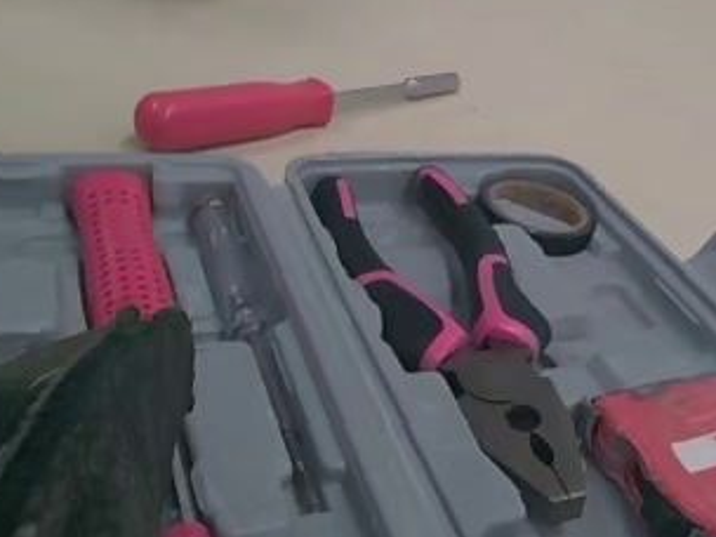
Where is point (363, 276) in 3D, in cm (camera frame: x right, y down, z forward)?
(0.2, 0.2, 27.9)

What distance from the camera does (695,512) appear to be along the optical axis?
20.7cm

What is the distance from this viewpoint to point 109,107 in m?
0.376

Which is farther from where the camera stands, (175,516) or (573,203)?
(573,203)

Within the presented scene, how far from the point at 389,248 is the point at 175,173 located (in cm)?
7.3

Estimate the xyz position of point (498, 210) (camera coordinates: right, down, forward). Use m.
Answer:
(0.050, -0.021, 0.326)

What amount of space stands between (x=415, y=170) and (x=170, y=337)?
24.4 centimetres

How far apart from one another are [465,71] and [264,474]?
0.311 metres

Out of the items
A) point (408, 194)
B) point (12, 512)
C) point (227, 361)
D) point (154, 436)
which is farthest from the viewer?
point (408, 194)

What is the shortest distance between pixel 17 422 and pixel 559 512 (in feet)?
0.548

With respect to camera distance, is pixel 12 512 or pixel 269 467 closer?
pixel 12 512

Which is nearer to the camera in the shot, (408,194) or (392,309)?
(392,309)

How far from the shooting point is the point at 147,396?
0.089 meters

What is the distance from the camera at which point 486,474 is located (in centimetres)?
21.5

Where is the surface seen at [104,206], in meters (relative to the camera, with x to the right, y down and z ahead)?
(-0.073, -0.019, 0.280)

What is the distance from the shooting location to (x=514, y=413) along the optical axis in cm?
23.8

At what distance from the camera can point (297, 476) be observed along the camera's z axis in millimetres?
214

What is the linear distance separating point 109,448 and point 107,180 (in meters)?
0.226

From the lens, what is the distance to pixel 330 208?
307 mm

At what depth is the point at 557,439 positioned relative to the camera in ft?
0.745

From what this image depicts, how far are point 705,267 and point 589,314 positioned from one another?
0.046m

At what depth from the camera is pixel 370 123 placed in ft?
1.323

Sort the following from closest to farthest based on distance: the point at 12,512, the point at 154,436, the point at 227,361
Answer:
the point at 12,512 < the point at 154,436 < the point at 227,361
